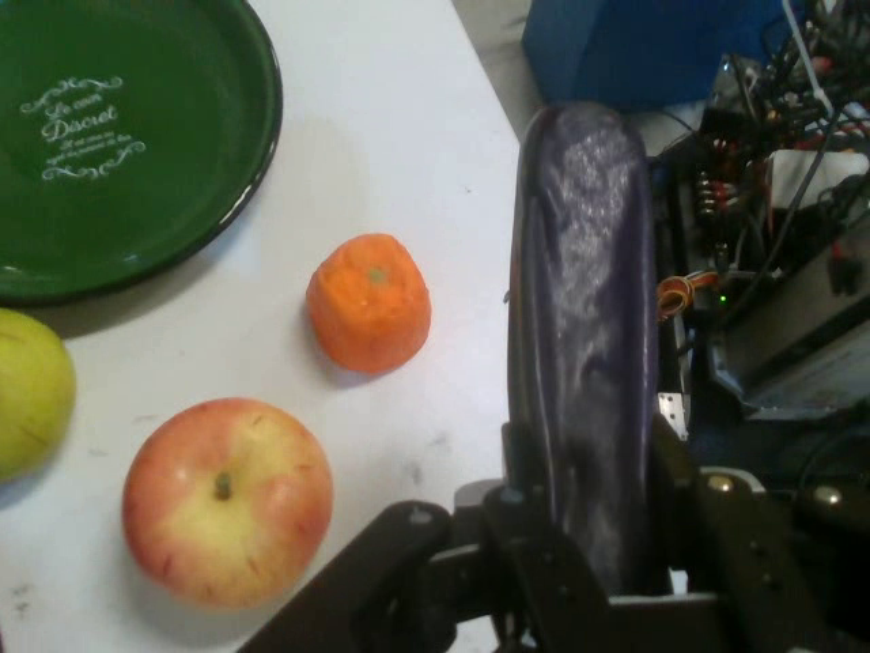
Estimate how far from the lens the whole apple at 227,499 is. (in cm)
31.4 centimetres.
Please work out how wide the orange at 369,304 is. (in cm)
5.9 centimetres.
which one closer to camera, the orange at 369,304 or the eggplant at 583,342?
The eggplant.
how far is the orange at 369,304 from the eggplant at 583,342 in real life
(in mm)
215 millimetres.
